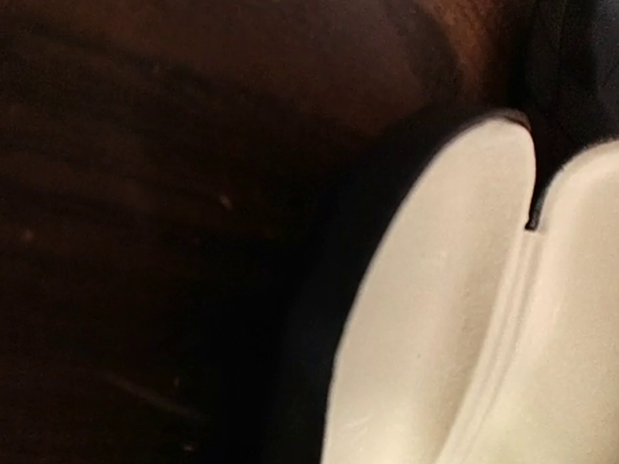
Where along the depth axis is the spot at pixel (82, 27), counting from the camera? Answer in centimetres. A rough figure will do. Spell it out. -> four centimetres
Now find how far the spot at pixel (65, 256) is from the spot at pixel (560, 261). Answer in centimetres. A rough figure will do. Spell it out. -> ten centimetres
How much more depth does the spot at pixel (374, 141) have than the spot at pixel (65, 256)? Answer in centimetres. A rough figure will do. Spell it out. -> three centimetres
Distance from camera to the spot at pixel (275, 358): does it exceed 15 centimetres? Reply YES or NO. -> NO
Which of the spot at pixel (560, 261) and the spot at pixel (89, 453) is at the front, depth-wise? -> the spot at pixel (89, 453)
